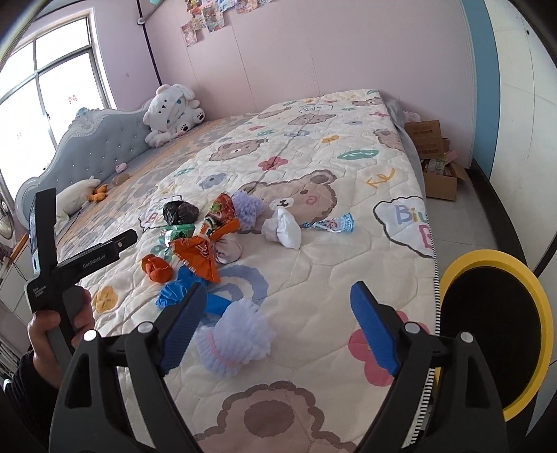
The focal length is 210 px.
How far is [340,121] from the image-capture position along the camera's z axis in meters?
0.782

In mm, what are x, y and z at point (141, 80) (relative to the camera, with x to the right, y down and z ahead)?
(-1567, -1652, 1612)

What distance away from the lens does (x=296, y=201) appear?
1.276 feet

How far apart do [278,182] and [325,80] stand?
133.5cm

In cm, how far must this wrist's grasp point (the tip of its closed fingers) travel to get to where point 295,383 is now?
11.6

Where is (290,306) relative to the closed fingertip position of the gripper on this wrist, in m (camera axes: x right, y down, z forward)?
(0.011, 0.053, 0.098)

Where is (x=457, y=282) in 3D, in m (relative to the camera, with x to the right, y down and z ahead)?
(0.269, 0.086, 0.232)

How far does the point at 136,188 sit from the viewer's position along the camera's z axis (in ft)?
2.881

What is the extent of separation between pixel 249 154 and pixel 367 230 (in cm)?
52.2

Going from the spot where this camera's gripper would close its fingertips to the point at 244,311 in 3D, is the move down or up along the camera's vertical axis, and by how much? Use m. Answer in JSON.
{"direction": "down", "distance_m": 0.040}

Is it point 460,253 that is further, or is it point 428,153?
point 428,153

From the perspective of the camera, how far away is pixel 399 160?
437mm

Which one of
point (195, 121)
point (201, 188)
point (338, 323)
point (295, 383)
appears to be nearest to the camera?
point (295, 383)

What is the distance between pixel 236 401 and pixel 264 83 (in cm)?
192.6

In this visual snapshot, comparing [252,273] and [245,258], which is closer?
[252,273]

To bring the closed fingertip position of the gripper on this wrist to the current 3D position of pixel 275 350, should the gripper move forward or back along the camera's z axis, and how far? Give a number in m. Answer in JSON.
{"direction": "forward", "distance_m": 0.061}

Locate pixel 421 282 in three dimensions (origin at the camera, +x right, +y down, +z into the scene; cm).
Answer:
(17.3, 6.9, 21.2)

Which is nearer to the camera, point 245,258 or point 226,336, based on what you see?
point 226,336

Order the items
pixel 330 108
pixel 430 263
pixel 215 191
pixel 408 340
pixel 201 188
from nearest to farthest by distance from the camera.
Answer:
pixel 408 340, pixel 430 263, pixel 215 191, pixel 201 188, pixel 330 108

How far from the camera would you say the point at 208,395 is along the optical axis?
153mm

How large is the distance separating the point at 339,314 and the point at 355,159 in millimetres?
391

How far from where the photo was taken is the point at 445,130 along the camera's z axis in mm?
1094

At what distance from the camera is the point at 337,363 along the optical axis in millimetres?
170

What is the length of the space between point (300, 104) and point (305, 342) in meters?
1.477

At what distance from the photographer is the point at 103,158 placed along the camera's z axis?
1.400 meters

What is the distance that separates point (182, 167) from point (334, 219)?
2.409 ft

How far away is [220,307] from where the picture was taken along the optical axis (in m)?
0.228
